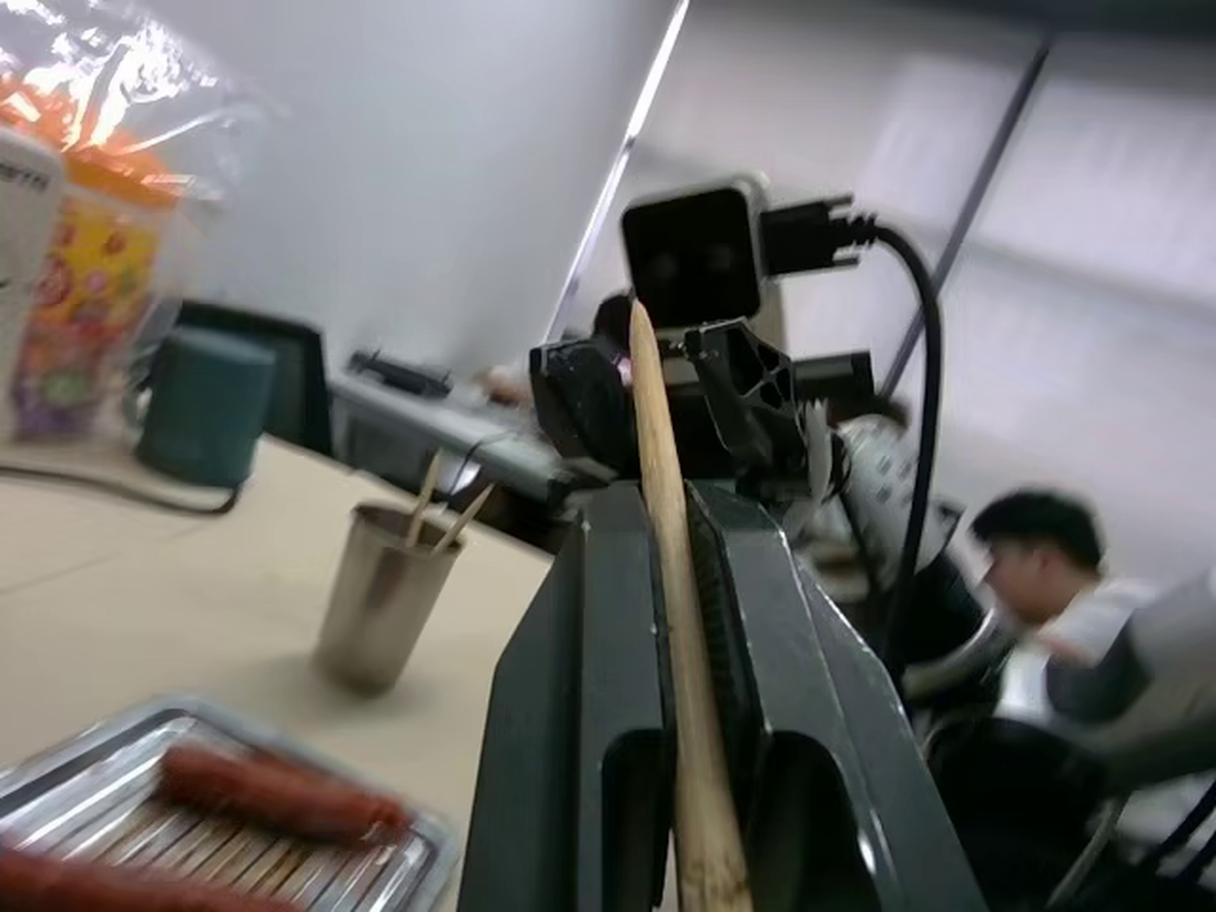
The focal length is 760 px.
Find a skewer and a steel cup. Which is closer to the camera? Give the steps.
Skewer: pixel (662, 494), depth ≈ 9.5 cm
Steel cup: pixel (379, 593), depth ≈ 39.5 cm
Comparison: 9.5 < 39.5
Closer: skewer
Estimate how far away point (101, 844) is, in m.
0.23
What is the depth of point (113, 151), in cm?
49.6
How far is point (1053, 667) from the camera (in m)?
0.35
